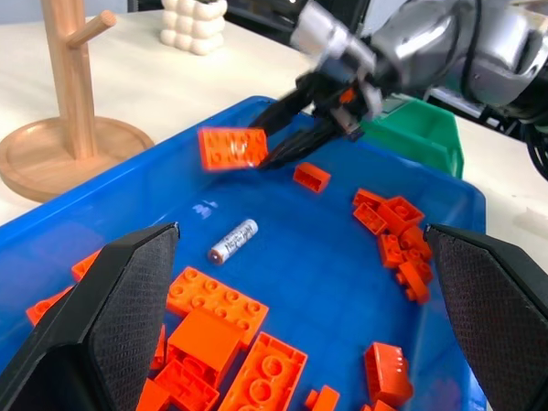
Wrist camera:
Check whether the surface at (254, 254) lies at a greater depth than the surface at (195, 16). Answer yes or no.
No

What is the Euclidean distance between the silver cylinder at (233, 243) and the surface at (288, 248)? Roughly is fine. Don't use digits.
Two inches

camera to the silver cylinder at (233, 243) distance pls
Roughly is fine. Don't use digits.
Ten inches

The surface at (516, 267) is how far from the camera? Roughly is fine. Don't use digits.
Three inches

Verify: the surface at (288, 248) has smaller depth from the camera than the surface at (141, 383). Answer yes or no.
No

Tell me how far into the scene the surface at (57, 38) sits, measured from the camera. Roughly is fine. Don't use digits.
Ten inches

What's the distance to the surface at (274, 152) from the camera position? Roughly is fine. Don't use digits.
Twelve inches

